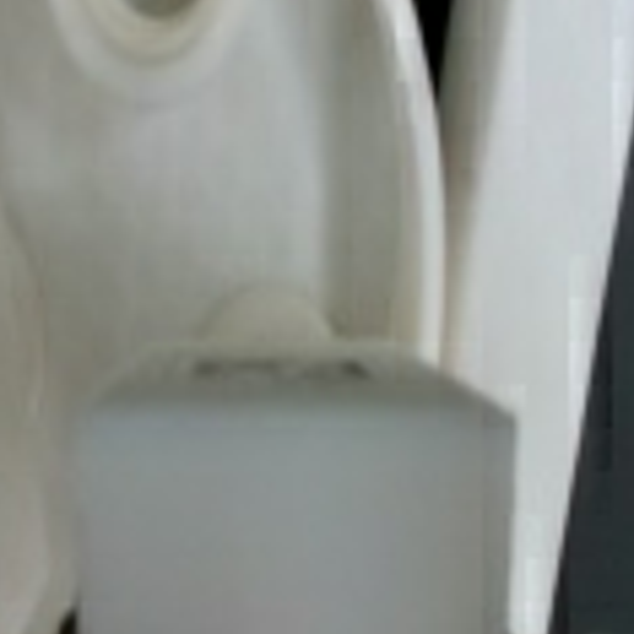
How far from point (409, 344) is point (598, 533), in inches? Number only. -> 2.3
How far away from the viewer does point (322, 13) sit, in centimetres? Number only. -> 14.2
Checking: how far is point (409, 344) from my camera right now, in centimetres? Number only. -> 13.8
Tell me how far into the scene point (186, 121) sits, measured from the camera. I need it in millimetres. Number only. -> 147
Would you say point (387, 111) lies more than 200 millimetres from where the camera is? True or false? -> False.
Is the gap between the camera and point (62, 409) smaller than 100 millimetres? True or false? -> False.
